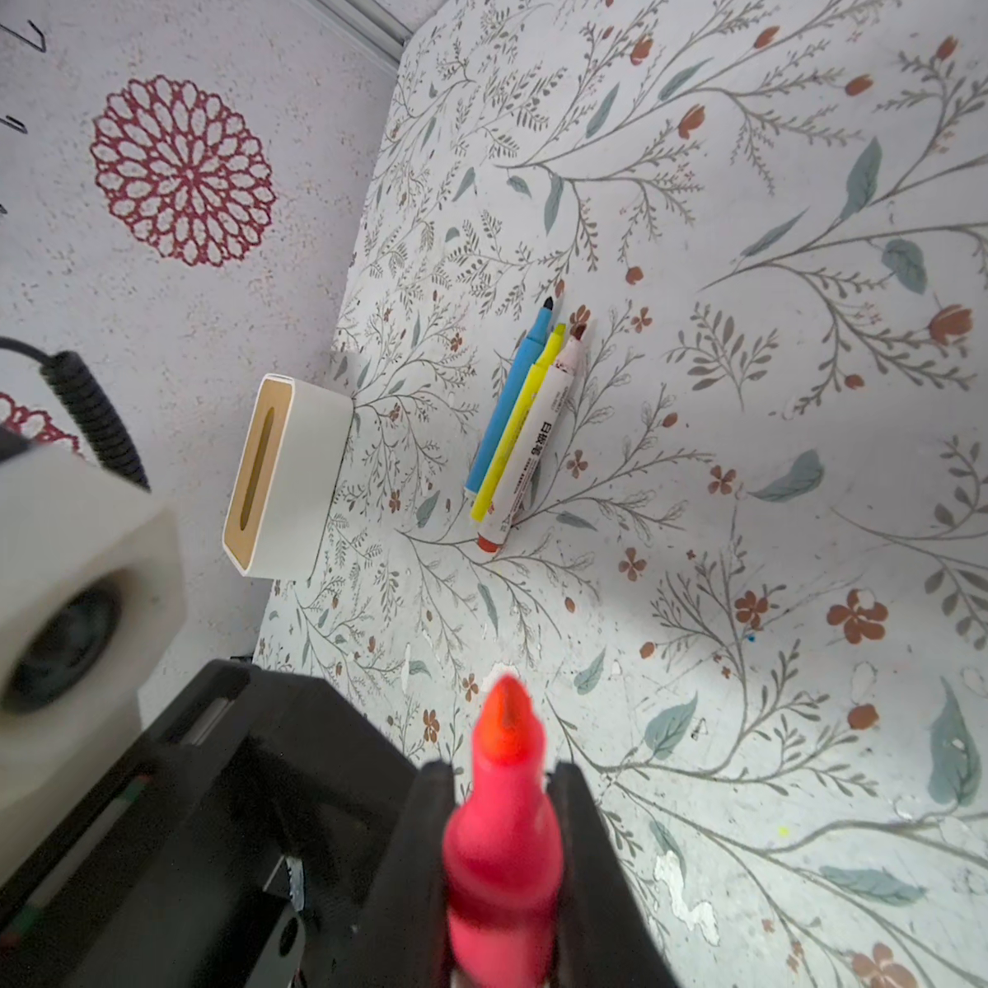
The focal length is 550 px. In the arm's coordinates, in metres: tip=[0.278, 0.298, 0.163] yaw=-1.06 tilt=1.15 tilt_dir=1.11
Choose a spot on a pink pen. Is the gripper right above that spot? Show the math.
Pink pen: at (501, 846)
Going straight down, the gripper lands at: (844, 757)
Error right in the image ≈ 0.025 m, after correcting for the viewing angle (in raw pixels, the point is left of the landing spot)
Error up in the image ≈ -0.002 m
Image right, in the arm's axes = (cos(yaw), sin(yaw)) = (cos(-1.06), sin(-1.06)) = (0.489, -0.872)
Image up, in the arm's axes = (-sin(yaw), cos(yaw)) = (0.872, 0.489)
Move = error right · image right + error up · image up = 0.025 · (0.489, -0.872) + (-0.002) · (0.872, 0.489) = (0.010, -0.023) m
Target = tip + move = (0.278, 0.298) + (0.010, -0.023) = (0.288, 0.275) m
Distance to move = √(0.010² + (-0.023)²) = 0.025 m
Lined up (within 0.02 m)? 0.025 ≥ 0.02, so no
